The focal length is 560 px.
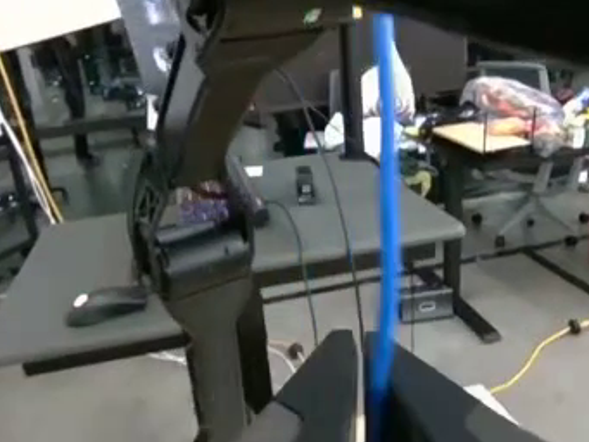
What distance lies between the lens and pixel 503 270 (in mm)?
2938

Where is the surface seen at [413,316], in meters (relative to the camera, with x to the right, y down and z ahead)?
(0.554, 0.447, 2.552)

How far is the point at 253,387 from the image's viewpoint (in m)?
0.921

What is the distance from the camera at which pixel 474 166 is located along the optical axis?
7.046 feet

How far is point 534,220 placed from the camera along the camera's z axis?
3447 mm

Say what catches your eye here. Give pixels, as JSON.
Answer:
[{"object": "thin blue wire", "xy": [387, 187]}]

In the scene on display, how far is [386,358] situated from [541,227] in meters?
3.612

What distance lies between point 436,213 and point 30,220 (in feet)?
9.280

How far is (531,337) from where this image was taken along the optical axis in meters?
2.318

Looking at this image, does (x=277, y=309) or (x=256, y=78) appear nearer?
(x=256, y=78)

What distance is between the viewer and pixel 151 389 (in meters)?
2.212

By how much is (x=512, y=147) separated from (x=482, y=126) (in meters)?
0.262

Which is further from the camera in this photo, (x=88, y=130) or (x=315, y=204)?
(x=88, y=130)

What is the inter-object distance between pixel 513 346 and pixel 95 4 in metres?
2.686

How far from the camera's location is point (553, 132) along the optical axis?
2119 mm

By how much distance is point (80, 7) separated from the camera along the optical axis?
3.017 m

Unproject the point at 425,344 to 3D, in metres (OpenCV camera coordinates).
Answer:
(0.567, 0.534, 2.362)

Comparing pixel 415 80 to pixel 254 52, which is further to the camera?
pixel 415 80
